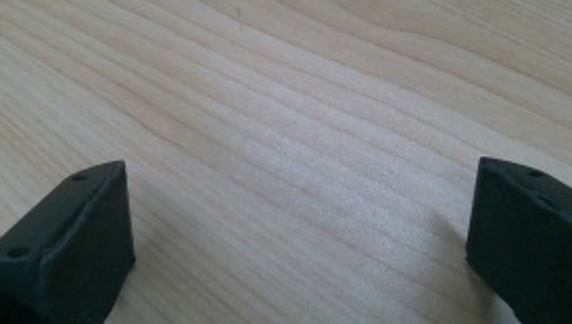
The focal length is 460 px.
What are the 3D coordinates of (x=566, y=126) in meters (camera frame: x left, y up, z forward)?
(-0.076, 0.010, 0.126)

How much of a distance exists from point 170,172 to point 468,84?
8.7 cm

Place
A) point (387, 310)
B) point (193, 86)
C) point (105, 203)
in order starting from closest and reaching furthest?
point (105, 203), point (387, 310), point (193, 86)

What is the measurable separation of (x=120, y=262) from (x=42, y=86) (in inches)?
2.73

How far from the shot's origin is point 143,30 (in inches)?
5.35

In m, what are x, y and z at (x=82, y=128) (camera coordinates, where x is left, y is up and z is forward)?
(0.055, 0.009, 0.119)

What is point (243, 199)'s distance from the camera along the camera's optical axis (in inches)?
4.40

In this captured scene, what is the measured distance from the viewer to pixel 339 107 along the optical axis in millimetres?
126

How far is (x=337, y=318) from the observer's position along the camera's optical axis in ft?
0.327

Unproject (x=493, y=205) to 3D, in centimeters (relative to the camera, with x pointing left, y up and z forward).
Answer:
(-3.7, -0.8, 8.3)

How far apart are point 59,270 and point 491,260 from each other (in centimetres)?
7.2

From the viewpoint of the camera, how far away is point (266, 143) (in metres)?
0.119

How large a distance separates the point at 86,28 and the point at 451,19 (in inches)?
4.46

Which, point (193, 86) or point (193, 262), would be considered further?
point (193, 86)

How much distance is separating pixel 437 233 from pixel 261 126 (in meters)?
0.051

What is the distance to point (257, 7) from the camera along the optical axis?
14.2cm

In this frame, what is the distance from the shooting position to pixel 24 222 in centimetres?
6.4

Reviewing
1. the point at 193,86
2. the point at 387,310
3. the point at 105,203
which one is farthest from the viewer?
the point at 193,86

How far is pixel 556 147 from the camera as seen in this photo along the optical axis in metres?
0.123

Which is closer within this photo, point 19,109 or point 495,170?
point 495,170

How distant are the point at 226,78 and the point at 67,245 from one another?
77 mm

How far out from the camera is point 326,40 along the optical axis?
5.38 inches

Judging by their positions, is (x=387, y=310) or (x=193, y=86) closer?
(x=387, y=310)
